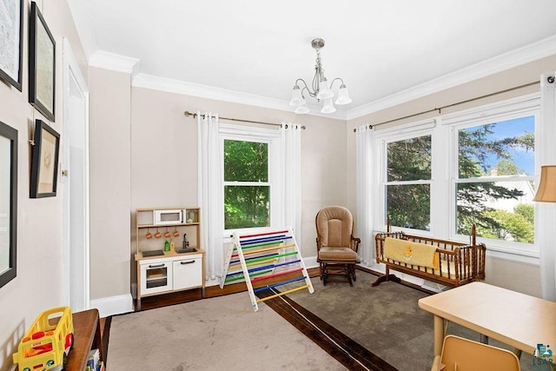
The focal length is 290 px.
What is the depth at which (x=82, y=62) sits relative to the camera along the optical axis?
8.09 feet

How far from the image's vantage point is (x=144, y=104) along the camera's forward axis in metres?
3.39

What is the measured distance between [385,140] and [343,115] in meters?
0.90

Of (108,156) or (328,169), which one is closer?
(108,156)

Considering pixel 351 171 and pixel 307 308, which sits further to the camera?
pixel 351 171

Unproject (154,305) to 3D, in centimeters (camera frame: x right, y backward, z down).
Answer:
(-136, -313, 131)

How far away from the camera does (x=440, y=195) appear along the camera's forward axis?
11.8 feet

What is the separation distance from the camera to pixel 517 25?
2.37 m

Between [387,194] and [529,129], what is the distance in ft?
6.19

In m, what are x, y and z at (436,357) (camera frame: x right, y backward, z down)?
(0.77, -1.38, 0.83)

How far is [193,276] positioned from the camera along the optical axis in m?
3.27

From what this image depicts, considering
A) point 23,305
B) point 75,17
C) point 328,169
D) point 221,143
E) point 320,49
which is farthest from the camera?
point 328,169

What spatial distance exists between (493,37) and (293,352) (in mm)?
3211

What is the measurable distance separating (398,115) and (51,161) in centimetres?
401

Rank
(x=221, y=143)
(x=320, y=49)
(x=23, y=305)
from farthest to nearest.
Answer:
(x=221, y=143)
(x=320, y=49)
(x=23, y=305)

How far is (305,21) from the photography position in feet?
7.50

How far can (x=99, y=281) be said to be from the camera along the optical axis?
9.48 feet

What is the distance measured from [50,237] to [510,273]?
12.8ft

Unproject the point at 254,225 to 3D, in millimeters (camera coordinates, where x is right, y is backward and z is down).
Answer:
(-346, -4285, 600)

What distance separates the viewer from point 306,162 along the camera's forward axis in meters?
4.59

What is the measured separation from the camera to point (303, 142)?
14.9 feet

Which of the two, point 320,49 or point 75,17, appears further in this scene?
point 320,49

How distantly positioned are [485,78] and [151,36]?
3.43 metres
